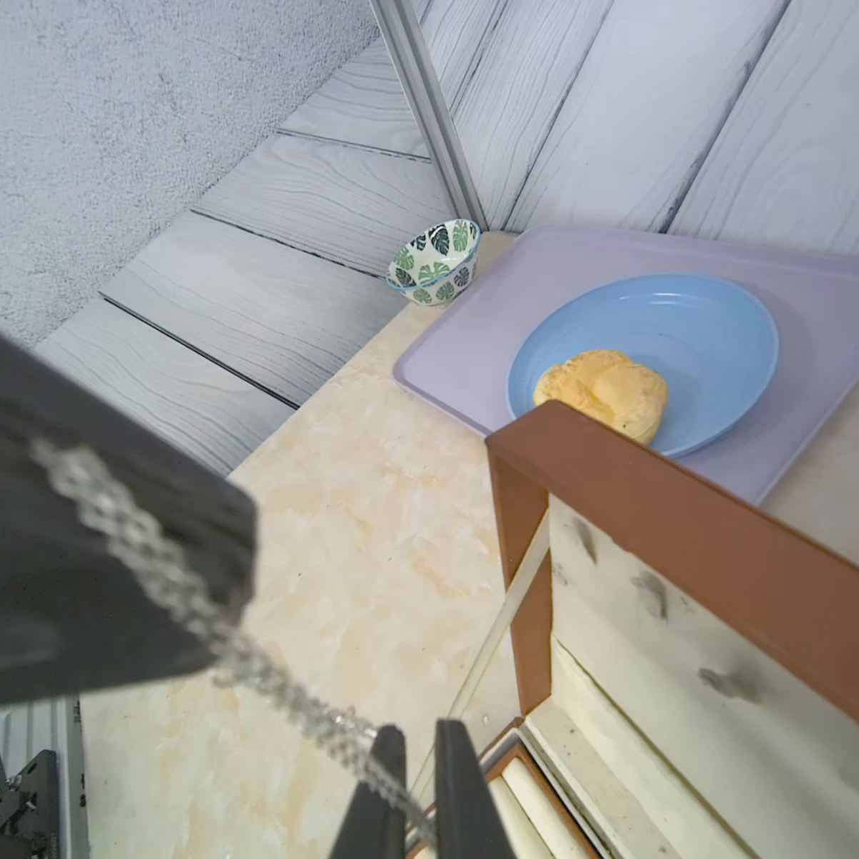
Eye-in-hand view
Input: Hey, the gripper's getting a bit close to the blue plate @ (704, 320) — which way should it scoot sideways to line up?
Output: right
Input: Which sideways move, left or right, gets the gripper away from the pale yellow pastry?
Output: left
